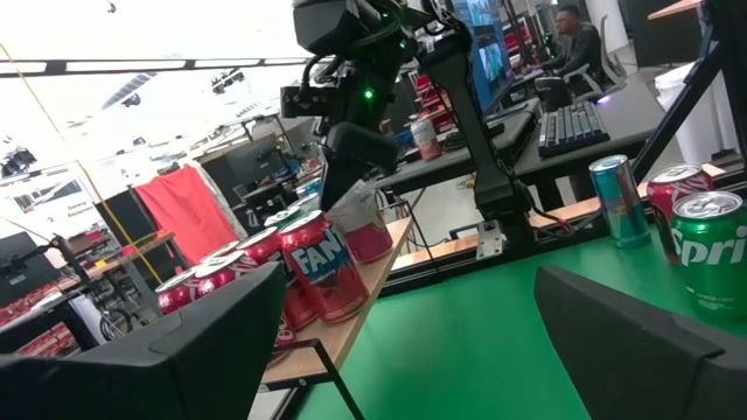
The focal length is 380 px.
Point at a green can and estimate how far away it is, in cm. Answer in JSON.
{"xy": [709, 222], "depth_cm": 35.7}
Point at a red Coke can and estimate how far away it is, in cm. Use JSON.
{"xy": [683, 180], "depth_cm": 44.3}
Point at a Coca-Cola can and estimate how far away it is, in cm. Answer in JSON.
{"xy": [177, 291], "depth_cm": 40.3}
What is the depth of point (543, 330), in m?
0.49
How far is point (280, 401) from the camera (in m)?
0.58
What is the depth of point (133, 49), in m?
3.35
